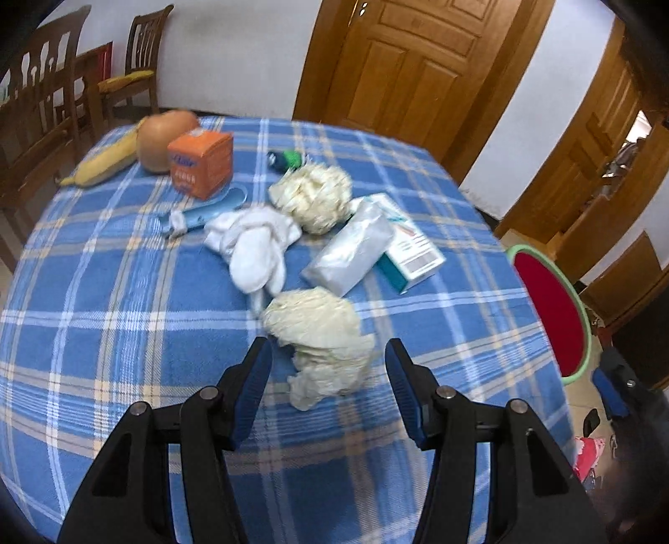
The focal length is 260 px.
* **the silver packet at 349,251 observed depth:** 16 centimetres
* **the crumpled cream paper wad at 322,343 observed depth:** 12 centimetres
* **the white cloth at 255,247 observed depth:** 13 centimetres
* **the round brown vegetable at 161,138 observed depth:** 17 centimetres
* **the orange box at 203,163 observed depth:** 17 centimetres
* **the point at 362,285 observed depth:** 19 centimetres
